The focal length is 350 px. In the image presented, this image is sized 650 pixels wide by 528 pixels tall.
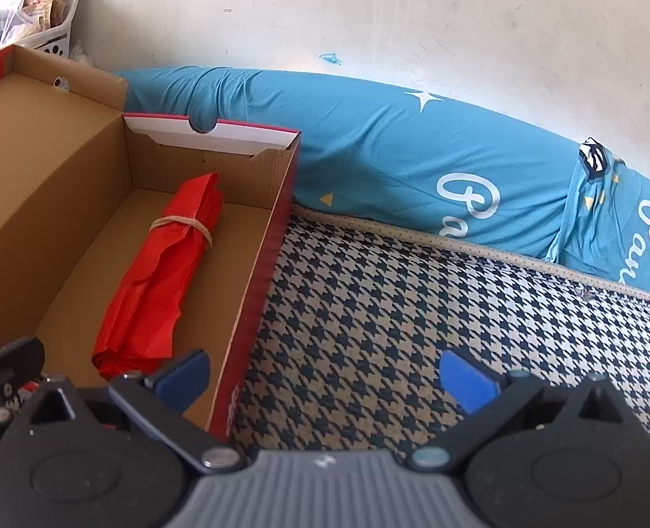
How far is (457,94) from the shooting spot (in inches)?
17.01

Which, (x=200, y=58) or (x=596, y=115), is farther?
(x=200, y=58)

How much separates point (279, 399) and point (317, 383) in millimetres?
40

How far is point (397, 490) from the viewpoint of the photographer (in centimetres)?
4.8

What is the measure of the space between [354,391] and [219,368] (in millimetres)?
124

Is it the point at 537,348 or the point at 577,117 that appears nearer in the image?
the point at 537,348

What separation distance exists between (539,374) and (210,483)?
379 mm

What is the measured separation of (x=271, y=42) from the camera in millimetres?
437

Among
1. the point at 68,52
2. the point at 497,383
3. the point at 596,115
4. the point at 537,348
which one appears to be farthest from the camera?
the point at 68,52

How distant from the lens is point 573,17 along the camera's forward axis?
305 millimetres

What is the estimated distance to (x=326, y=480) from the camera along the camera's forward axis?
0.166ft

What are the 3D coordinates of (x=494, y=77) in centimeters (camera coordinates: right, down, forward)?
(23.1, -25.6, 40.1)

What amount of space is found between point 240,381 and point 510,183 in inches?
15.17

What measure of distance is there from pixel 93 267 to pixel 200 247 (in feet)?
0.473

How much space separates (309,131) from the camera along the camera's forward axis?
0.421 metres

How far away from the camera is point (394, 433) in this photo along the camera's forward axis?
11.05 inches

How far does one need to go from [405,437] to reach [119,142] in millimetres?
468

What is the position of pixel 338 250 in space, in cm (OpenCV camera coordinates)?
(1.7, -1.6, 43.3)

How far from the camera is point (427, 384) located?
31.5 centimetres

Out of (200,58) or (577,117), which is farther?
(200,58)

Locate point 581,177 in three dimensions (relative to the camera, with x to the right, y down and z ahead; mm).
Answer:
(336, -117, 373)

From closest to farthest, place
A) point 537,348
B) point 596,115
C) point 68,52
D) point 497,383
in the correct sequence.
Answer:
point 497,383 < point 537,348 < point 596,115 < point 68,52

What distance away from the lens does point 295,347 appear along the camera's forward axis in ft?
1.089
